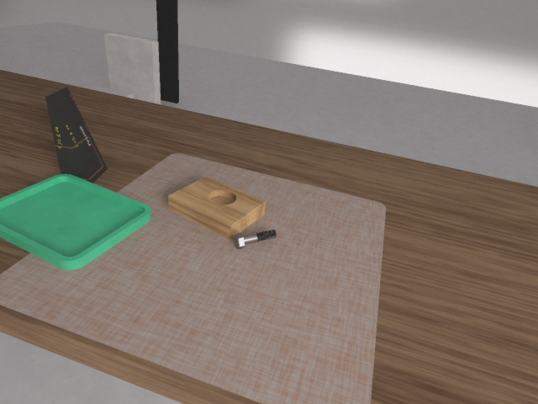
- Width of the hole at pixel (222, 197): 1.4 in
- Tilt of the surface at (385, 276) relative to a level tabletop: 1°
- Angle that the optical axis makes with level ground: 31°
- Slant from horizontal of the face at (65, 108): 70°
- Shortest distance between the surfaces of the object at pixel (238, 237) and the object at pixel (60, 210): 4.1 in
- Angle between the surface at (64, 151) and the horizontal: 90°
